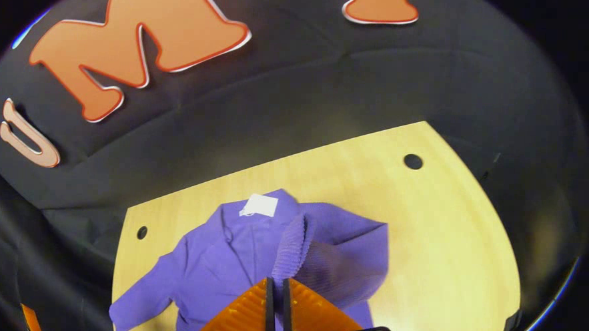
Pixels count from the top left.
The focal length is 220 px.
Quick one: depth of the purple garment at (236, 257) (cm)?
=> 40.5 cm.
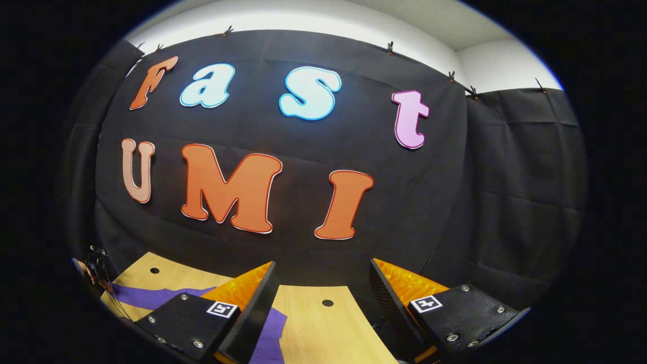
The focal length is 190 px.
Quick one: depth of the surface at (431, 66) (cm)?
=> 61.4 cm.
